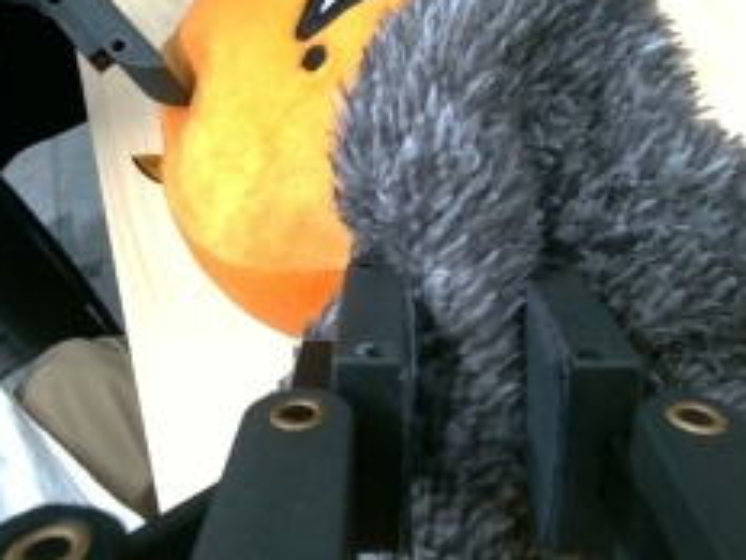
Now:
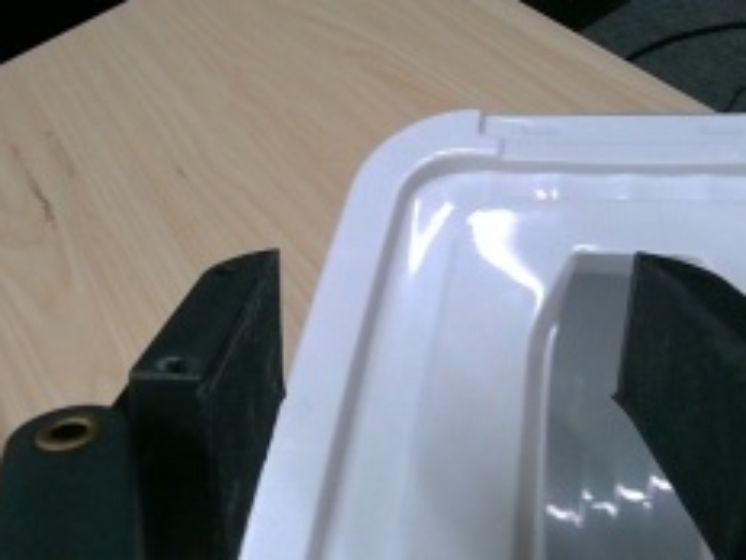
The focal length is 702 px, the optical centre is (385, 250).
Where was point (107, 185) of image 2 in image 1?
out of view
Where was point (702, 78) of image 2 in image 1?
out of view
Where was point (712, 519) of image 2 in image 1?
on the gripper
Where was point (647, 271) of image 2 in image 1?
on the gripper
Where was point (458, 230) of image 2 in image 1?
out of view
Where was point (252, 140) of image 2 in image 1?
out of view
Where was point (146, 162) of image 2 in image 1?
out of view
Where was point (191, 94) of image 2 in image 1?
out of view
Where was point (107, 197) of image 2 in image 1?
out of view
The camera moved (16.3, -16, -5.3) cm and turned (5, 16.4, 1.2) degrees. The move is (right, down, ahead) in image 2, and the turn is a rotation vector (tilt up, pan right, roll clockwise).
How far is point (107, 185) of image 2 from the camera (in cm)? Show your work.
In image 1: out of view, so can't triangulate
Depth ≈ 44.2 cm
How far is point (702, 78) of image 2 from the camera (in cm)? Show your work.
In image 1: out of view, so can't triangulate
Depth ≈ 142.7 cm
